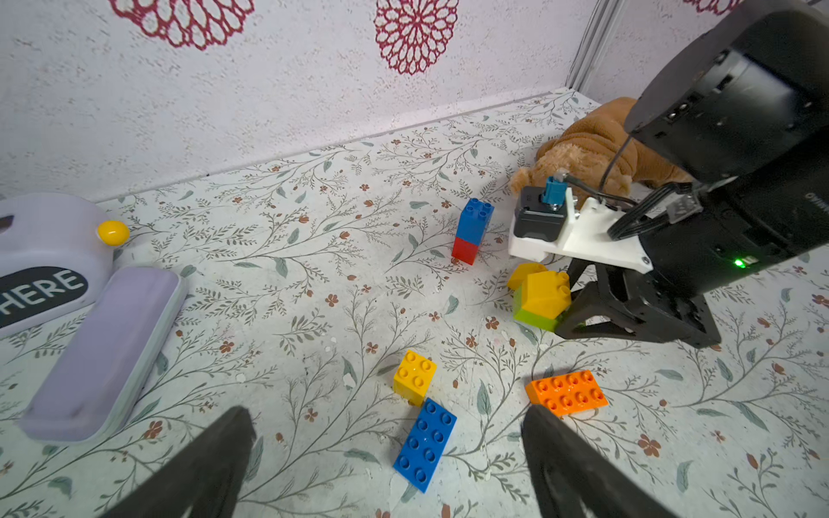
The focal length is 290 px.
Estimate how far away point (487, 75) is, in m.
0.65
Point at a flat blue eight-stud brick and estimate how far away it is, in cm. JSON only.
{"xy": [426, 443], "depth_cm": 25.5}
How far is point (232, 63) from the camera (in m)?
0.45
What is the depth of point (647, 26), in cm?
62.2
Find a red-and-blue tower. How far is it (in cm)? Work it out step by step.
Position in the image: (471, 233)
Endpoints: (459, 260), (481, 201)
Apparent size = sqrt((481 - 459)**2 + (260 - 201)**2) = 63 px
Actual size ~ 8.1 cm
Distance from the camera = focal length * actual size / apparent size = 290 * 8.1 / 63 = 37.3 cm
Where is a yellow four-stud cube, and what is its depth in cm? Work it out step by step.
Position in the image: (415, 376)
Endpoints: (397, 370), (429, 386)
Apparent size = sqrt((429 - 397)**2 + (386 - 370)**2) = 36 px
Actual size ~ 3.2 cm
Distance from the camera = focal length * actual size / apparent size = 290 * 3.2 / 36 = 25.8 cm
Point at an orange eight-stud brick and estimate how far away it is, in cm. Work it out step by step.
Position in the image: (566, 394)
Endpoints: (531, 402), (599, 387)
Apparent size = sqrt((599 - 531)**2 + (402 - 387)**2) = 70 px
Actual size ~ 6.9 cm
Distance from the camera = focal length * actual size / apparent size = 290 * 6.9 / 70 = 28.6 cm
